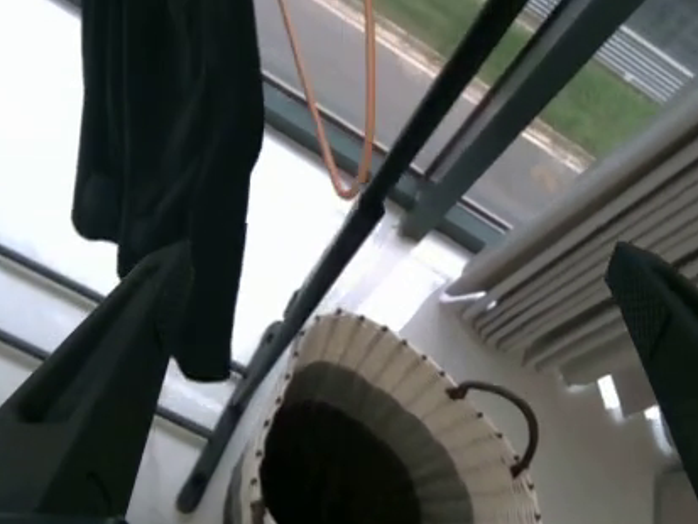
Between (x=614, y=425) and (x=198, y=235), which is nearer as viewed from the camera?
(x=198, y=235)

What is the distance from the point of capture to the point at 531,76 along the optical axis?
1021 millimetres

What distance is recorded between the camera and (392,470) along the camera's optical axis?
112.6 cm

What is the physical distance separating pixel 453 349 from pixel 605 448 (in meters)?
0.555

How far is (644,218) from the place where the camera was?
1057 mm

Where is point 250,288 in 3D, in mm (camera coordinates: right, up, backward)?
(-218, -59, -1225)

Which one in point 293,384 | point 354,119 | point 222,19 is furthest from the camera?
point 354,119

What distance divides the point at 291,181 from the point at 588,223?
703 mm

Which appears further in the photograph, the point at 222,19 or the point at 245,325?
the point at 245,325

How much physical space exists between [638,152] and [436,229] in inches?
24.29

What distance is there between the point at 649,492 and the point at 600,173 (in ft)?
3.381

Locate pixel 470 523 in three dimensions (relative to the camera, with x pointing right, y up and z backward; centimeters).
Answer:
(22.4, -48.0, -98.8)

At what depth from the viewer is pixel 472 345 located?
147.8 cm

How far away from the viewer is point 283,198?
1.350m

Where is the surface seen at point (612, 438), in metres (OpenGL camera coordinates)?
(0.767, -0.514, -1.561)

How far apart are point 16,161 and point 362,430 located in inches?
35.57

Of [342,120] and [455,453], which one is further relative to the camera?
[342,120]

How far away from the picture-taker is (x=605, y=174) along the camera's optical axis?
1.028 metres

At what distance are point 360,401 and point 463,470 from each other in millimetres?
232

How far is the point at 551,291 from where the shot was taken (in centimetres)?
127.5

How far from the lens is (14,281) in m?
1.037

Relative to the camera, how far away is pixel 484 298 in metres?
1.380

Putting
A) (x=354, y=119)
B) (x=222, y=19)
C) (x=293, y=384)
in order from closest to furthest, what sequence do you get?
(x=222, y=19) → (x=293, y=384) → (x=354, y=119)
